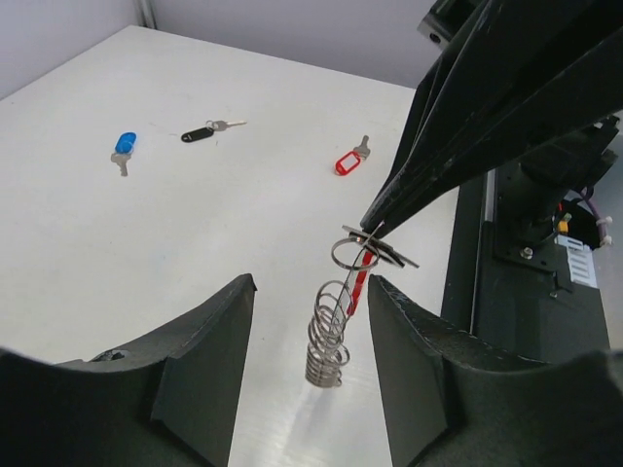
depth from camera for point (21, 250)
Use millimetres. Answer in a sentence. From the viewpoint of this photo, point (21, 250) is 411mm away.
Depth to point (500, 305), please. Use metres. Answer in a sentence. Along the camera's viewing axis, point (500, 305) is 0.399m out.
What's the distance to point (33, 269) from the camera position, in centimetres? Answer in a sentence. Along the camera's viewing axis, point (33, 269) is 39.7cm out.
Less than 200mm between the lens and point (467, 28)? Yes.
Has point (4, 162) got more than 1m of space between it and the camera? No.
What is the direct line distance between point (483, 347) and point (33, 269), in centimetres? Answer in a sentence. Measured point to point, point (483, 347) and point (33, 269) are 45.8cm apart.
